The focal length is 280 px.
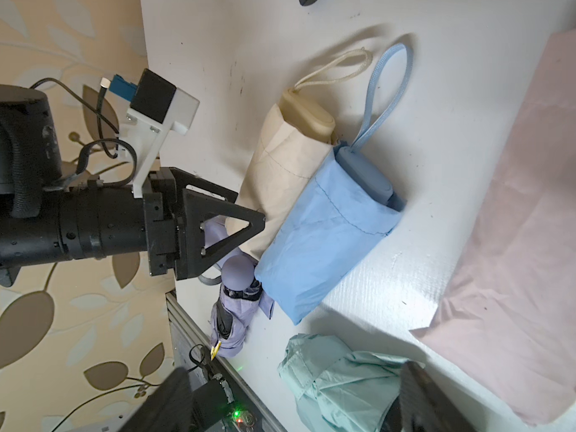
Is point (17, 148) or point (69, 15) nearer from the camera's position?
point (17, 148)

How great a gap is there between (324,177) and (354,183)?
2.7 centimetres

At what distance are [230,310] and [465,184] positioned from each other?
29.4cm

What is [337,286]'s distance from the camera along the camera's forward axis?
27.3 centimetres

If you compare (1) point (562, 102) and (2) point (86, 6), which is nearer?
(1) point (562, 102)

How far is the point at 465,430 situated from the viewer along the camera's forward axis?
0.064 meters

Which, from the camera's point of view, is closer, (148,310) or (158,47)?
(158,47)

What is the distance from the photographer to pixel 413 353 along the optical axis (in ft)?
0.737

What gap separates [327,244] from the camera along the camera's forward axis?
0.735ft

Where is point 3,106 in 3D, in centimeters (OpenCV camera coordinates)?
(-17.3, -6.2, 17.1)

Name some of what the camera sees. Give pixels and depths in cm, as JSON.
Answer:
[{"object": "beige handle", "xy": [308, 116], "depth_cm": 22.8}, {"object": "blue handle", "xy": [364, 178], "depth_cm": 20.2}]

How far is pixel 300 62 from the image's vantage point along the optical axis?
0.841 feet

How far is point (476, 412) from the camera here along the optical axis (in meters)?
0.198

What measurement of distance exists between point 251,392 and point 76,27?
0.669 meters

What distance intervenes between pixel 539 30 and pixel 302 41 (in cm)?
16.3

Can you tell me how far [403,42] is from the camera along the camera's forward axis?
19.1cm

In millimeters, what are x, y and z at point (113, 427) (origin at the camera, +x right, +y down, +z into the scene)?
(-295, 333, 466)

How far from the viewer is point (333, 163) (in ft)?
0.673
